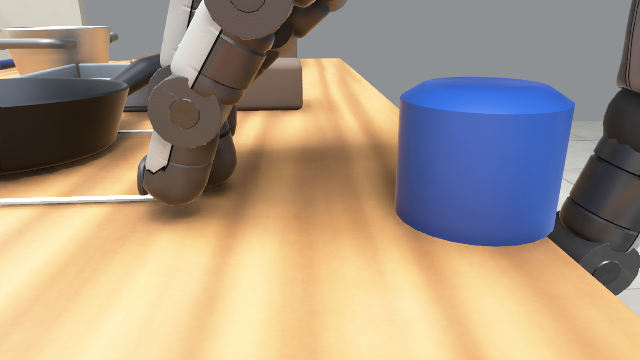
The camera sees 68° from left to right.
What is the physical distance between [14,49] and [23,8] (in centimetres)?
264.0

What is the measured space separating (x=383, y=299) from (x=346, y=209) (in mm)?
64

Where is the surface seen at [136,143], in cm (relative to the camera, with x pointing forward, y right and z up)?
(29.0, -11.3, 2.3)

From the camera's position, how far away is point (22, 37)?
0.48 meters

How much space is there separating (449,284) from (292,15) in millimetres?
157

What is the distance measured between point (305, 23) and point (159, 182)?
0.12m

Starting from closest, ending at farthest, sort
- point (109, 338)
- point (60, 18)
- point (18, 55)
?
point (109, 338) < point (18, 55) < point (60, 18)

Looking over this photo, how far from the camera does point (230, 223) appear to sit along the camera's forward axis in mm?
177

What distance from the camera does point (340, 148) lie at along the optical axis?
0.28 meters

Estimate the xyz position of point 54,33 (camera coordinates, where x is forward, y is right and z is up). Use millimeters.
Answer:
(483, -273, 150)

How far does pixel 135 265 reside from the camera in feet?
0.48

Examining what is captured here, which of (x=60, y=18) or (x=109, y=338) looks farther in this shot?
(x=60, y=18)

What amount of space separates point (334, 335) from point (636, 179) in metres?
0.14

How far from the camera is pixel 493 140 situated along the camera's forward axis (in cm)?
14.7

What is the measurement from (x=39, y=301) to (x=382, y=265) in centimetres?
9.9

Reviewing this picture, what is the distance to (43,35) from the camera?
48.1cm

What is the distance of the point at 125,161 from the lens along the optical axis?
254 millimetres

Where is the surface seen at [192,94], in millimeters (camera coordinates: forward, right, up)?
(156, -42, 28)

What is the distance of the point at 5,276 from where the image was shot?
0.14m

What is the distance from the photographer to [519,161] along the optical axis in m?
0.15

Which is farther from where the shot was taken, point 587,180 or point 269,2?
point 587,180

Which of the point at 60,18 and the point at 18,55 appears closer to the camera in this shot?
the point at 18,55

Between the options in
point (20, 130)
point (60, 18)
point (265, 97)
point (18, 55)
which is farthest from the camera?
point (60, 18)
